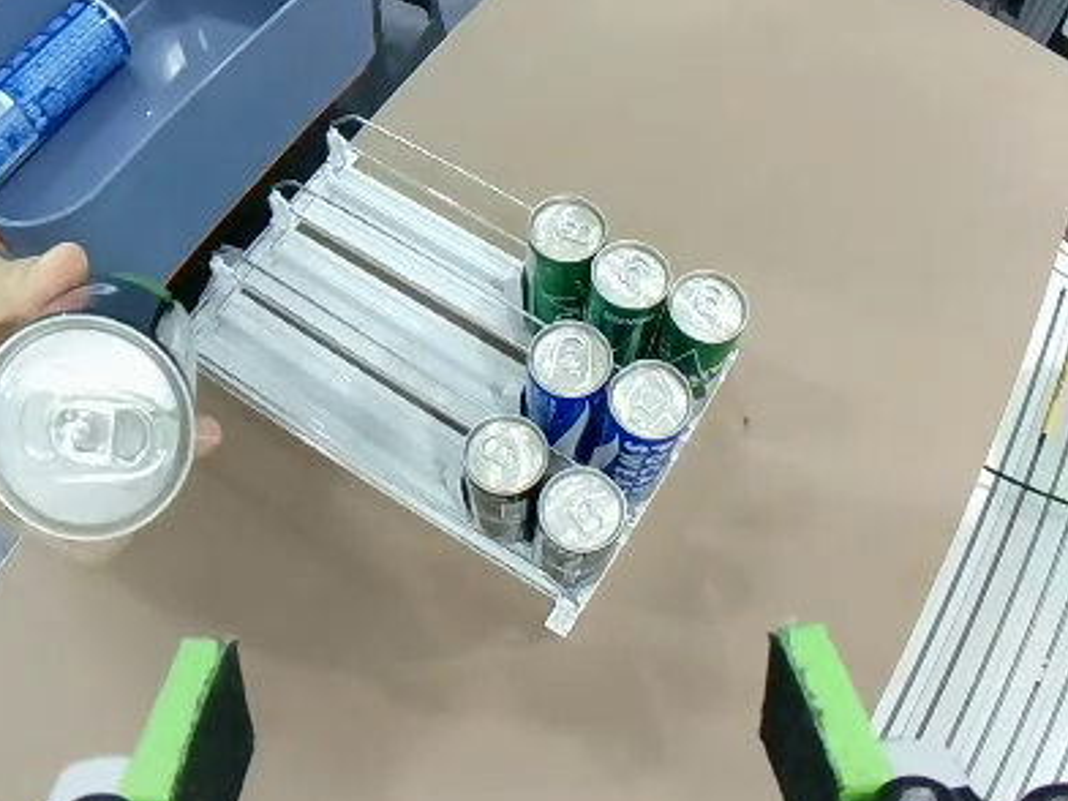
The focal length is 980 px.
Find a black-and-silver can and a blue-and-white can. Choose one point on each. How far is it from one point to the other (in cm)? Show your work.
Black-and-silver can: pixel (508, 459), depth ≈ 58.2 cm
Blue-and-white can: pixel (647, 418), depth ≈ 57.5 cm
Gap across the image ≈ 8.6 cm
Depth gap = 58.2 - 57.5 = 0.7 cm
Distance = √(gap across the image² + depth gap²) = √(8.6² + 0.7²) = 8.6 cm
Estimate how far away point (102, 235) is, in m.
0.512
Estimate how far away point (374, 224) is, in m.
0.790
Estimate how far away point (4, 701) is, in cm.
62.2
